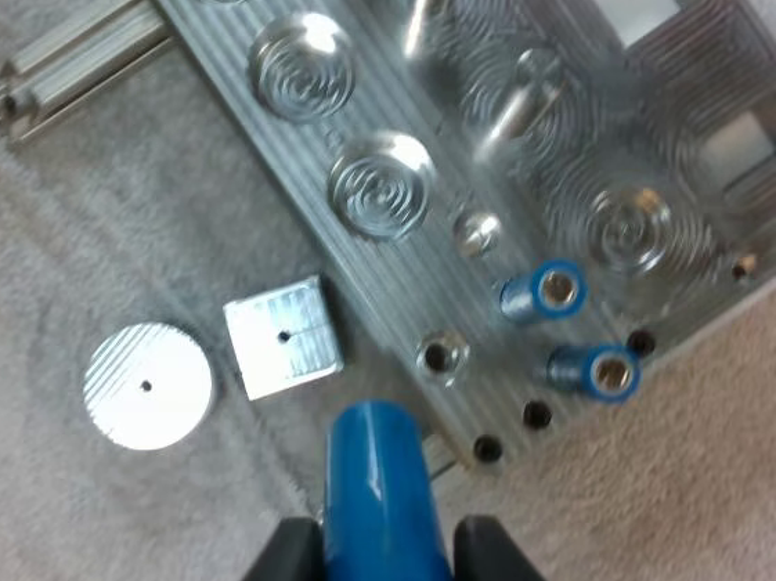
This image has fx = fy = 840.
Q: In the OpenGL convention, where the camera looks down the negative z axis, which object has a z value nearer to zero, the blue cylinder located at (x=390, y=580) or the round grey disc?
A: the blue cylinder
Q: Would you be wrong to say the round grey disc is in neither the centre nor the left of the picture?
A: yes
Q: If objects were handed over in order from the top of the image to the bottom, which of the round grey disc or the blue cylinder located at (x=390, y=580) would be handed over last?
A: the blue cylinder
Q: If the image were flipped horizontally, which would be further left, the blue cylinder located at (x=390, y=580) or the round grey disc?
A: the blue cylinder
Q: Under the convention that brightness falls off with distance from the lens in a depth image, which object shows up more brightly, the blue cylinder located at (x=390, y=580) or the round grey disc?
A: the blue cylinder
